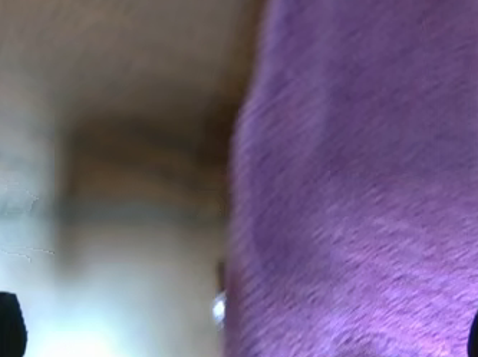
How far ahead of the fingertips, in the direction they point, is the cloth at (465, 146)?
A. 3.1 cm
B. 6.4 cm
B
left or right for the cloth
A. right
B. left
A
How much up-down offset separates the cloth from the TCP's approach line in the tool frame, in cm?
up by 0.9 cm
